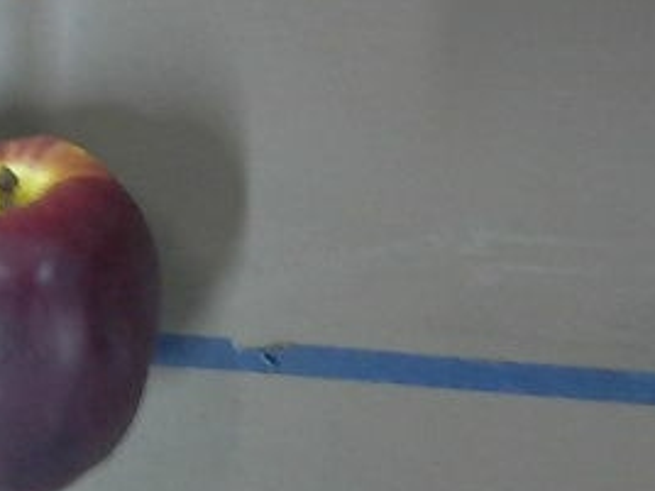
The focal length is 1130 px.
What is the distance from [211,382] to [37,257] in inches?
3.30

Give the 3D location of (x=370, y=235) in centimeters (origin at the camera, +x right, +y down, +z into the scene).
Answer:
(1.1, -0.3, 31.0)

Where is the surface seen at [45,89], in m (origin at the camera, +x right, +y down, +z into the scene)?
(-0.075, -0.041, 0.293)

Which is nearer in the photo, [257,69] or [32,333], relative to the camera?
[32,333]

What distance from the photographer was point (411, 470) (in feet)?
1.100

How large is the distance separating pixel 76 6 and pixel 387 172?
0.093m

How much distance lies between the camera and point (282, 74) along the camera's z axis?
0.963 feet

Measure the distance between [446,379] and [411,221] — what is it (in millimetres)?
48

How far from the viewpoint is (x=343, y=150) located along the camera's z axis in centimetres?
30.1

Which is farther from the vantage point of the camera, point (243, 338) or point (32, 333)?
point (243, 338)

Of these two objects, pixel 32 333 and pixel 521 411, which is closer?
pixel 32 333

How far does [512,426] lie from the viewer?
0.331 meters

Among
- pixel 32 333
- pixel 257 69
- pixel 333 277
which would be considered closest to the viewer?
pixel 32 333

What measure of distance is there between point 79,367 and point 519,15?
140 mm

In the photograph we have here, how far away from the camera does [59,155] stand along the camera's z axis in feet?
0.924

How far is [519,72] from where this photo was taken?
295mm

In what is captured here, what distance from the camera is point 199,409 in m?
0.327

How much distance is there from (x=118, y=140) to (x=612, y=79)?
5.14 inches

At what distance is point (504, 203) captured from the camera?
0.308 meters

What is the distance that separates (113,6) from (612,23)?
128 millimetres

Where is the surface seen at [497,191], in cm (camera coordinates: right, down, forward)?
(4.5, -1.5, 30.7)

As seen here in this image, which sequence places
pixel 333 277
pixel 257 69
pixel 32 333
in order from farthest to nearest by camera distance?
pixel 333 277
pixel 257 69
pixel 32 333

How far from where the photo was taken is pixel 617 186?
0.307 meters
